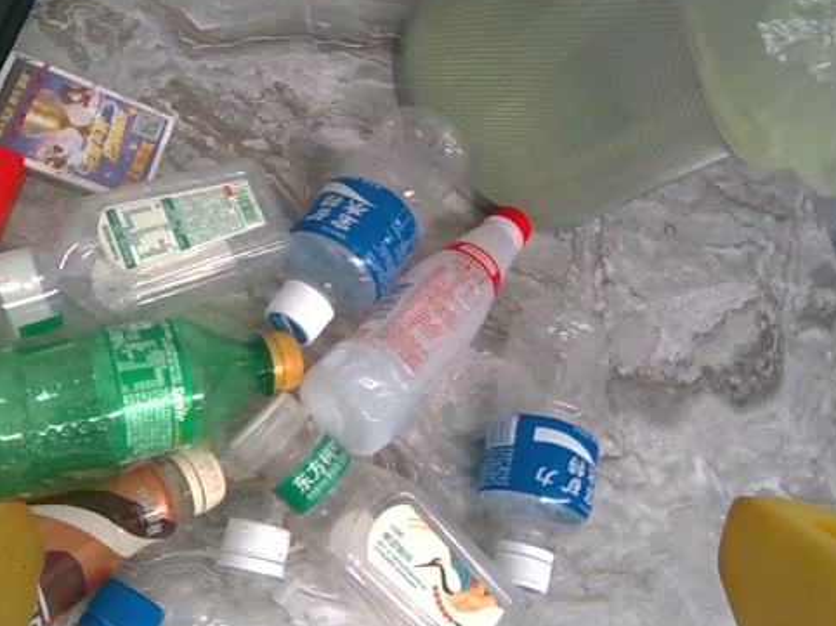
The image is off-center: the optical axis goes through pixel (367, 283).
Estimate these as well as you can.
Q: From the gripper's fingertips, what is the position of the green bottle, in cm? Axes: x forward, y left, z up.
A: (18.9, 10.7, -1.2)
